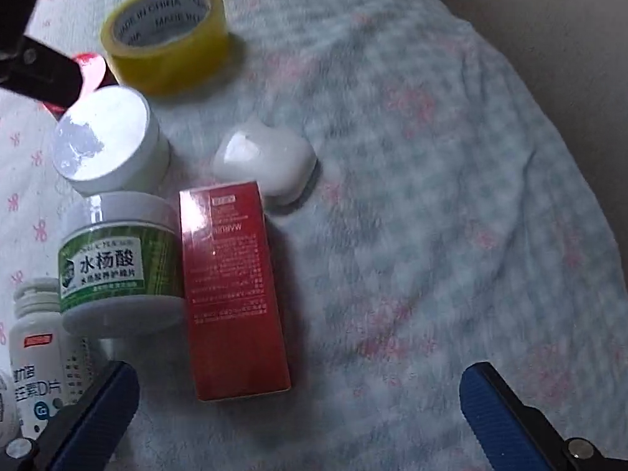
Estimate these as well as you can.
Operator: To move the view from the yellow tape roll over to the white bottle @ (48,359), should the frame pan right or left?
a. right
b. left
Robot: b. left
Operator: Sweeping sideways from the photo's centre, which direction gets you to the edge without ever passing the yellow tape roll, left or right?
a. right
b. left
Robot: a. right
